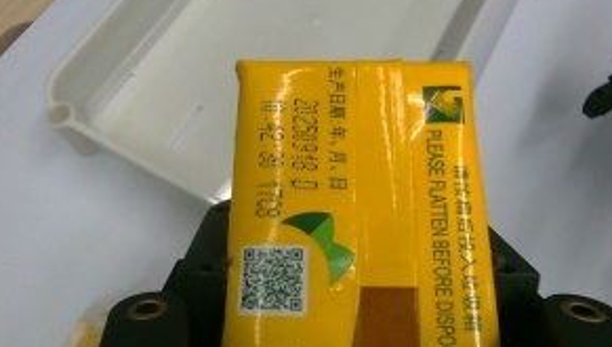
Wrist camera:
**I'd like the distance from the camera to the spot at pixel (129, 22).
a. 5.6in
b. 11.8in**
b

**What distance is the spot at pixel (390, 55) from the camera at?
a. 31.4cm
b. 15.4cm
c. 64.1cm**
a

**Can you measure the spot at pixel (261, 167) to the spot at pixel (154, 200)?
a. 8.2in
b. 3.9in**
a

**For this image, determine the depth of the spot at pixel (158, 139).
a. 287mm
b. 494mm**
a

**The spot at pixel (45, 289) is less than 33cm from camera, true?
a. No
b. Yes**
b

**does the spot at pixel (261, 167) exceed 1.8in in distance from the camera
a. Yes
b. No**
a

